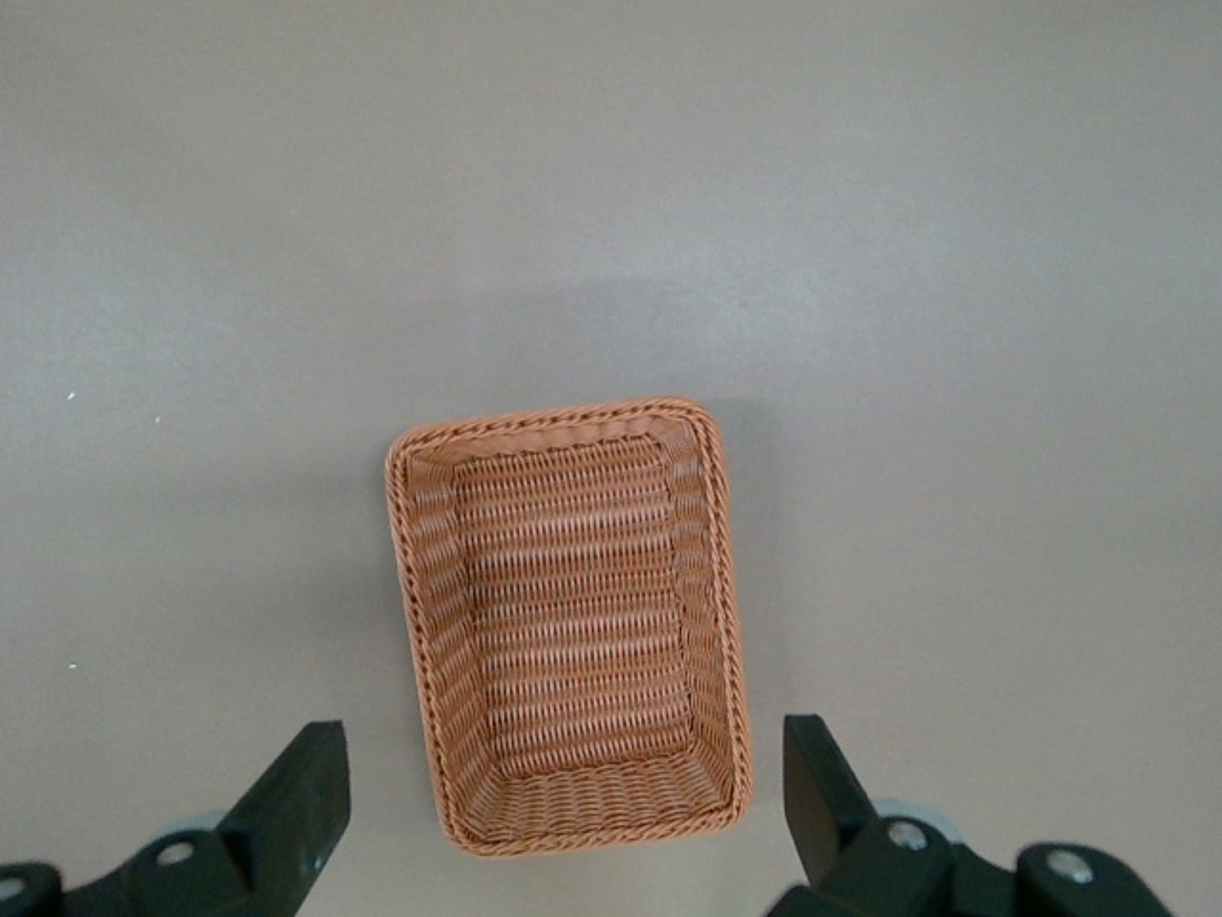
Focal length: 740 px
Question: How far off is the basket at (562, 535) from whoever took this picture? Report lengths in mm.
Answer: 590

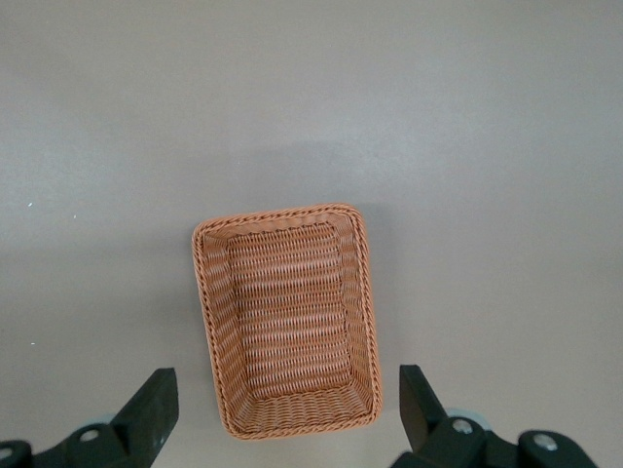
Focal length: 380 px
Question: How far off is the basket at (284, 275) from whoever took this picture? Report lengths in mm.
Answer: 586

